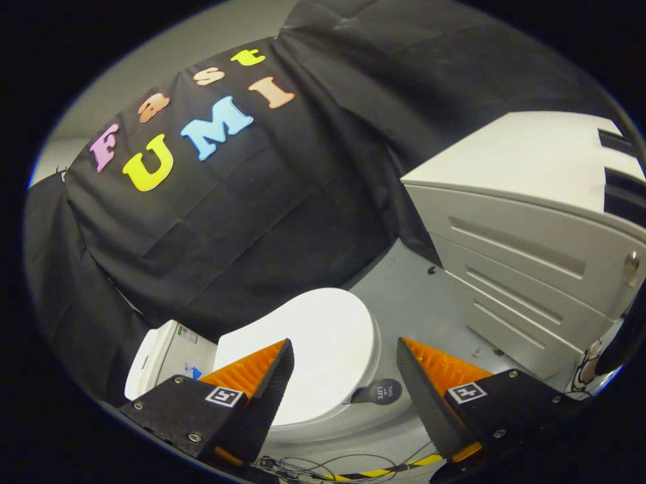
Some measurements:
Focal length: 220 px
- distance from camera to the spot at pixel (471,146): 10.1 inches.
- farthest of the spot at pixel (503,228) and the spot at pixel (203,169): The spot at pixel (203,169).
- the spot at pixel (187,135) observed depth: 35.3 inches.
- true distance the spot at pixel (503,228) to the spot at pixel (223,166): 45.5 inches.
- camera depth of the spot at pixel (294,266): 46.1 inches.
